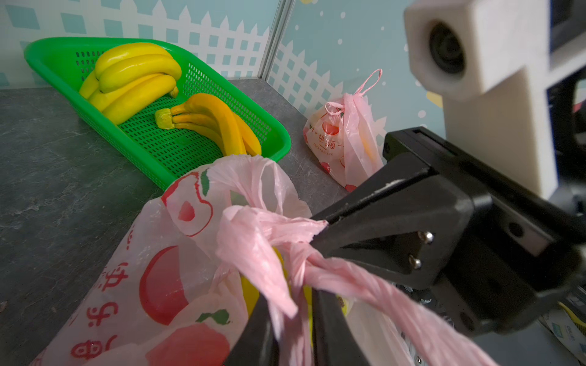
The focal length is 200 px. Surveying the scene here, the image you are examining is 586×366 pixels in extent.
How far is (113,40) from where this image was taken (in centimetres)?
38.3

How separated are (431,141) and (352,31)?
64.5 centimetres

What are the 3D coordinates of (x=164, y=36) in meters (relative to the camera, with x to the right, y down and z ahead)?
(-0.326, -0.328, 0.507)

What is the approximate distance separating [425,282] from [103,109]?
49.9cm

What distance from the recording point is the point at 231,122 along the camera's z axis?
36.7cm

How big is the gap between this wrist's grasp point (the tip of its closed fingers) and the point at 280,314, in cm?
2.6

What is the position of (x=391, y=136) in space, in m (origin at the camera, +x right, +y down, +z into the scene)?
(0.065, -0.026, 0.139)

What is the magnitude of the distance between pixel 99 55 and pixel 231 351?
0.52m

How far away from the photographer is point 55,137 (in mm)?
321

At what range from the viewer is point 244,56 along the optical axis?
2.409 feet

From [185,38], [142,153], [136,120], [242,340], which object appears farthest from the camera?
[185,38]

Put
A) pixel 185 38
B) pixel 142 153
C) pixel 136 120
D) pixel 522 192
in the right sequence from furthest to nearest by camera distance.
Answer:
pixel 185 38 → pixel 136 120 → pixel 142 153 → pixel 522 192

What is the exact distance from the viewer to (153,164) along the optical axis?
0.26m

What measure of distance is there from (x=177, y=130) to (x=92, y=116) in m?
0.17

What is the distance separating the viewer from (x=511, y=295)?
9.2 cm

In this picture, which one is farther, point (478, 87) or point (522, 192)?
point (522, 192)

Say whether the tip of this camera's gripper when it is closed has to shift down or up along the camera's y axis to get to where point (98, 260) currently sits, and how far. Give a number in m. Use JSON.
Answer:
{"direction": "down", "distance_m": 0.046}

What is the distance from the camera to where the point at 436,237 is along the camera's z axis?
9.9 centimetres

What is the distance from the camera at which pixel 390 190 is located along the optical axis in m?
0.11

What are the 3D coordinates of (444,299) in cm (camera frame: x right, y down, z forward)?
(8.5, 6.6, 11.8)

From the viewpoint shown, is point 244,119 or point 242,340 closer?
point 242,340

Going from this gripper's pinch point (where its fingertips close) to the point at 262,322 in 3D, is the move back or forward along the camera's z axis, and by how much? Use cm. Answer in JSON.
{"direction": "back", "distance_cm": 3.0}

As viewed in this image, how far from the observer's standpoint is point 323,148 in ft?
1.80

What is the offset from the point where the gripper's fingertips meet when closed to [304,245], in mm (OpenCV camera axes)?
(4, -20, 3)

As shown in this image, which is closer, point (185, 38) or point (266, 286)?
point (266, 286)

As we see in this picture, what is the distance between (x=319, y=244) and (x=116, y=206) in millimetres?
334

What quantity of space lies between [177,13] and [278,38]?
0.37m
